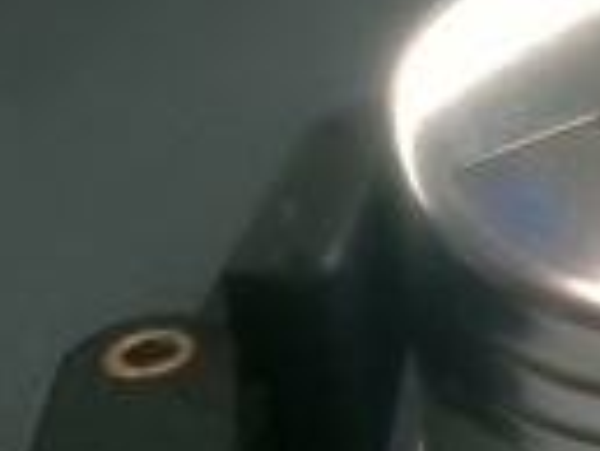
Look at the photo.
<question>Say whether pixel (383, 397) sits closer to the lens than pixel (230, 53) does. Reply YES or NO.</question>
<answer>YES</answer>
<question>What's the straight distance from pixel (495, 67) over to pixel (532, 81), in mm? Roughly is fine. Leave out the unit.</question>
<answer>3</answer>
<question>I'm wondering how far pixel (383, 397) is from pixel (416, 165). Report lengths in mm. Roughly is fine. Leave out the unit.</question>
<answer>27</answer>
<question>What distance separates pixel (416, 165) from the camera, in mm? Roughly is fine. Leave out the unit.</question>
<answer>61</answer>
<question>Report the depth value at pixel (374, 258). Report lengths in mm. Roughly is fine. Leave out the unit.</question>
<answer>77</answer>
